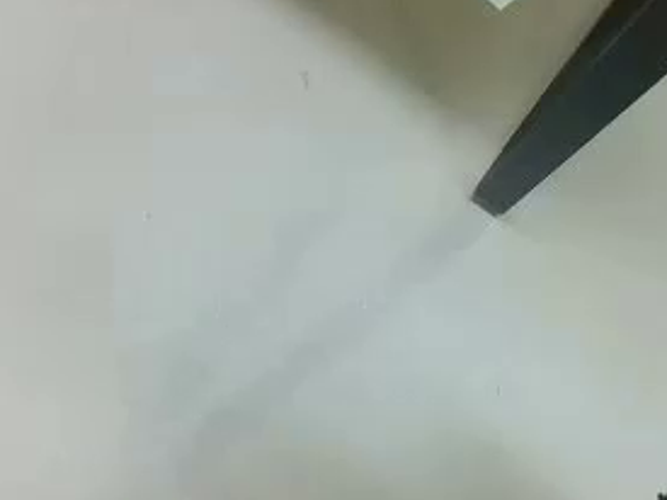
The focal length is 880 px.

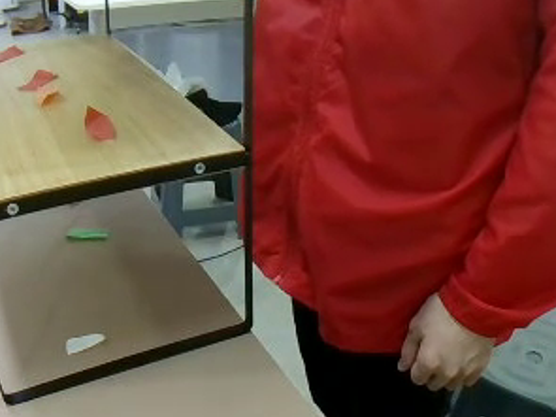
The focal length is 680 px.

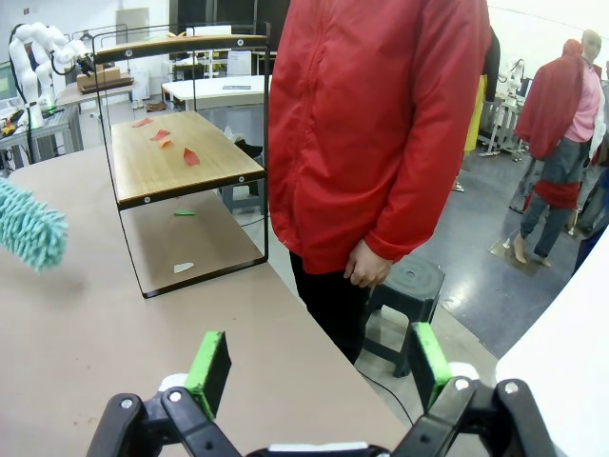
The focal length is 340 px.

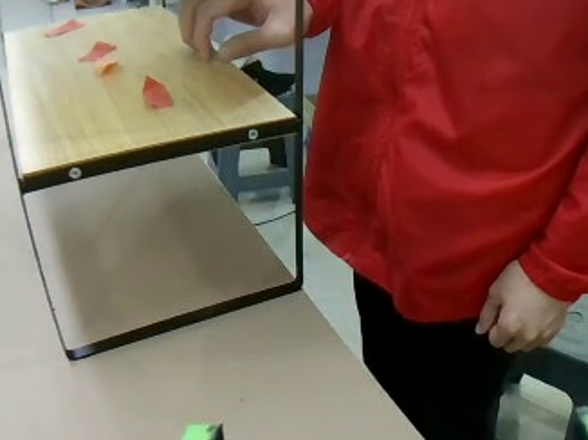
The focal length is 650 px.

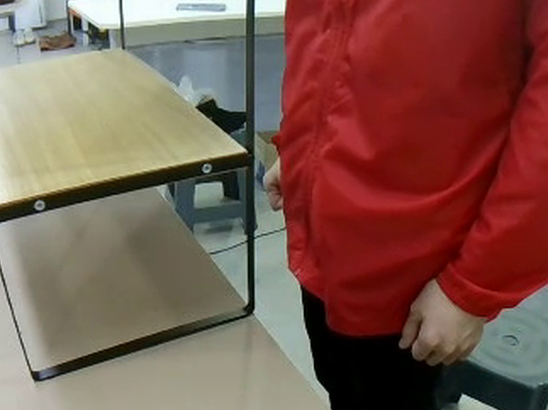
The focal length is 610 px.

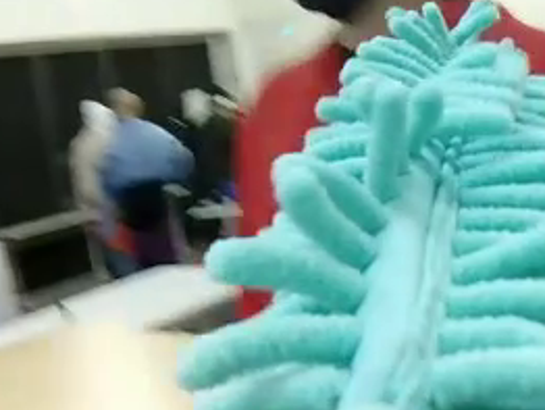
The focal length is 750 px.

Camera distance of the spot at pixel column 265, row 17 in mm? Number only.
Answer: 7463
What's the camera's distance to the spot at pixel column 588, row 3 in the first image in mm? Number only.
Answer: 283
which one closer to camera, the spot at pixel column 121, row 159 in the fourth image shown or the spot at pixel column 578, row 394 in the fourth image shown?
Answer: spot at pixel column 121, row 159 in the fourth image shown
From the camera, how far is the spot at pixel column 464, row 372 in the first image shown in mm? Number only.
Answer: 258
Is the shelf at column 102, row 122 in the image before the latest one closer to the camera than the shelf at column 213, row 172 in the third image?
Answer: No.
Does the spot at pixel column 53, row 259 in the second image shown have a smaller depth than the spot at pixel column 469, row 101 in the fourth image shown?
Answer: No.
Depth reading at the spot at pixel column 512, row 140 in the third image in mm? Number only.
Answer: 4279
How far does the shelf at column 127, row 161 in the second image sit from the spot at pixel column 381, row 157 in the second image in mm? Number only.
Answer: 209
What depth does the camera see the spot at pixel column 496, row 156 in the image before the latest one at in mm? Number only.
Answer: 580
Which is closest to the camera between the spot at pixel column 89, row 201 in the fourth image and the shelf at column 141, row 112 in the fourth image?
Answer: shelf at column 141, row 112 in the fourth image
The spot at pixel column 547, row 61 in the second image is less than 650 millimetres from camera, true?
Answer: Yes.
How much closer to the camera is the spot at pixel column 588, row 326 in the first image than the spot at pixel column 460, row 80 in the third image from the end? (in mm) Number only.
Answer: 241
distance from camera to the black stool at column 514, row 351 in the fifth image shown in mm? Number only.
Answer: 1180
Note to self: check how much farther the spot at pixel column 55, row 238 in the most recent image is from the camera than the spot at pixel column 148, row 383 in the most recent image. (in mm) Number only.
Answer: 5990
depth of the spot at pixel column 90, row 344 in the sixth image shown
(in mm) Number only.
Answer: 658
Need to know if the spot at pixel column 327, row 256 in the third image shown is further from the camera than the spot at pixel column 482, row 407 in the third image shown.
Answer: Yes.
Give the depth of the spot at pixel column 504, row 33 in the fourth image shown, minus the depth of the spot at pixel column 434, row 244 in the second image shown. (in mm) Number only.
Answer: -94
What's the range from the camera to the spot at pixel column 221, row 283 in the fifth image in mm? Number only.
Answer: 606
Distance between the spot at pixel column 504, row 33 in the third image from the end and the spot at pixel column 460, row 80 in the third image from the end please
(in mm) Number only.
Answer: 55
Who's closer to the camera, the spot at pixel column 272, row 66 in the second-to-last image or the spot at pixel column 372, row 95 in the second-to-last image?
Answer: spot at pixel column 372, row 95 in the second-to-last image
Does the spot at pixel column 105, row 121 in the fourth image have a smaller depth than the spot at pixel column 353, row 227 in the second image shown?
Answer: Yes.
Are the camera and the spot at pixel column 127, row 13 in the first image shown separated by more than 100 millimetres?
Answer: Yes.
